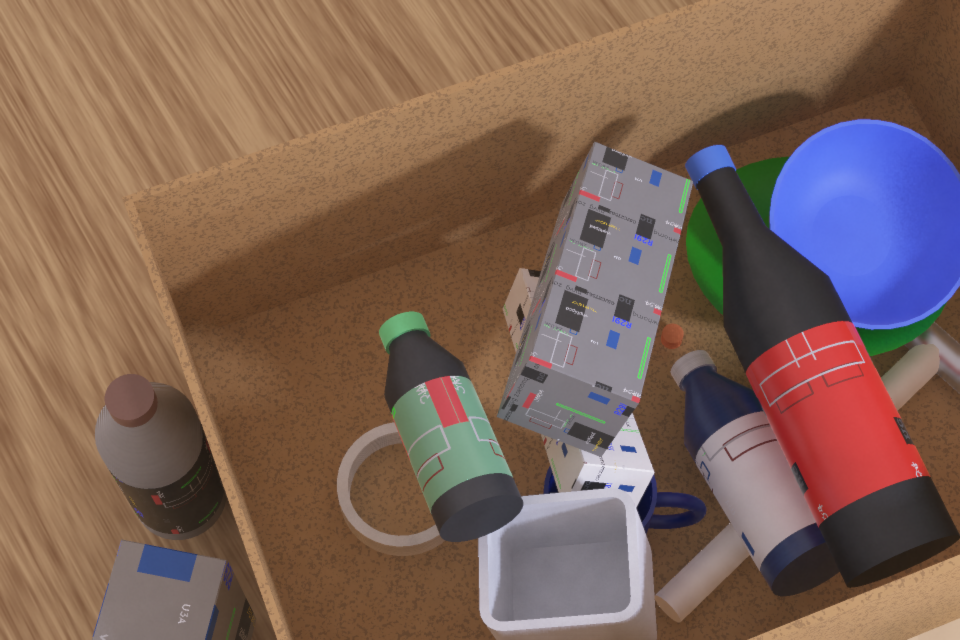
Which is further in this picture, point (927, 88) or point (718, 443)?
point (927, 88)

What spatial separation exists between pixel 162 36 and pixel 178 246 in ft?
0.98

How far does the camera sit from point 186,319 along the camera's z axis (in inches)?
48.60

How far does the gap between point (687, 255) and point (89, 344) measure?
1.455ft

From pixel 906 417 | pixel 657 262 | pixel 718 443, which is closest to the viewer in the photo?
pixel 657 262

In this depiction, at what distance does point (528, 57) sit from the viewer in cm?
136.3

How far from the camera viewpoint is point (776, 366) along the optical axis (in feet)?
3.54

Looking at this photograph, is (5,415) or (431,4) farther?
(431,4)

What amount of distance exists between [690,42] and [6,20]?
0.57 meters

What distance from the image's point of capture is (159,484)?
3.586ft

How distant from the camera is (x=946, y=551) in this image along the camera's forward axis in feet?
3.93

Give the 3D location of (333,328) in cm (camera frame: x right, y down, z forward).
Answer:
(-10.8, 0.6, 126.6)

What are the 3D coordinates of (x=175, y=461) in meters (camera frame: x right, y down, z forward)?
(-0.192, 0.089, 1.080)

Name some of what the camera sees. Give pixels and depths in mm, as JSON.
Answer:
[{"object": "bottle", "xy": [160, 457], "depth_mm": 1072}, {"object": "box", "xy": [597, 302], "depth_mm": 1038}]

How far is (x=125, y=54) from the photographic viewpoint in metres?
1.36

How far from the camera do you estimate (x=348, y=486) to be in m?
1.20

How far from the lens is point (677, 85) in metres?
1.20

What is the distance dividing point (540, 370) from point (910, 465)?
0.787 feet
